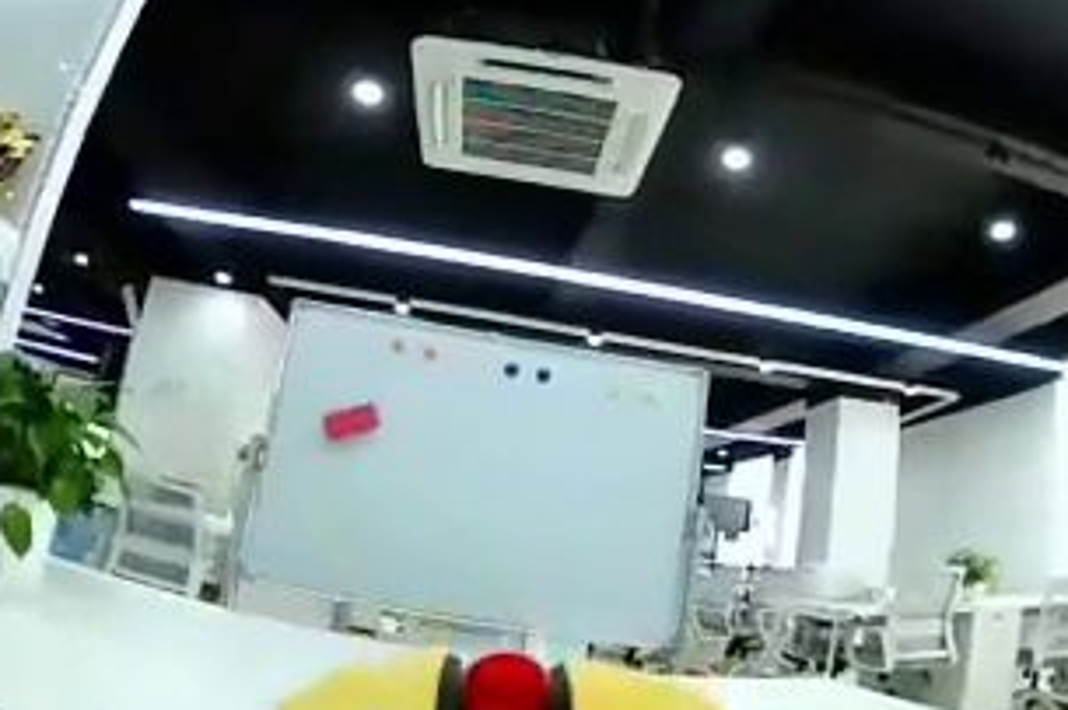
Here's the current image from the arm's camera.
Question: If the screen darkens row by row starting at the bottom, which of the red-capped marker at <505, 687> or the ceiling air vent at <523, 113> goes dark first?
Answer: the red-capped marker

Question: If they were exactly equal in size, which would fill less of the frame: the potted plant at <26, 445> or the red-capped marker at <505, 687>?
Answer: the potted plant

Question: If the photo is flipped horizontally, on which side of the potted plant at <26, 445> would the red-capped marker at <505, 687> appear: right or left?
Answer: left

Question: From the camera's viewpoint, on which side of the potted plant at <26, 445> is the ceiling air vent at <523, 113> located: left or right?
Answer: right

